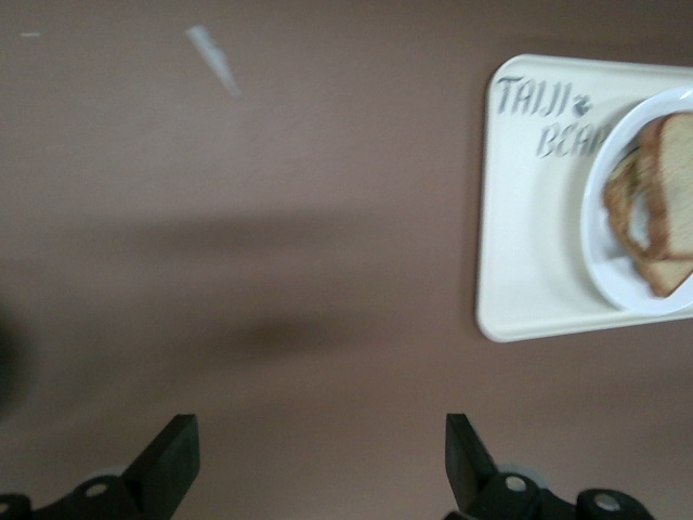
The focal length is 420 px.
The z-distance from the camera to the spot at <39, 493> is 33.3 cm.
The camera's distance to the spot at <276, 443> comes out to 38.0 cm.
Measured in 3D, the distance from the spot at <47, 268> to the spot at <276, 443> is 23.6 cm.
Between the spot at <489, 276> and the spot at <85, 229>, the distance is 34.7 cm.
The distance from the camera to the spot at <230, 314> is 34.7 cm.
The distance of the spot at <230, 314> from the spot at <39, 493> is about 20.6 cm.
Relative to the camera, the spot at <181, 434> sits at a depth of 13.4 cm.
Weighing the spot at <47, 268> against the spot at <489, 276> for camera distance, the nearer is the spot at <47, 268>.
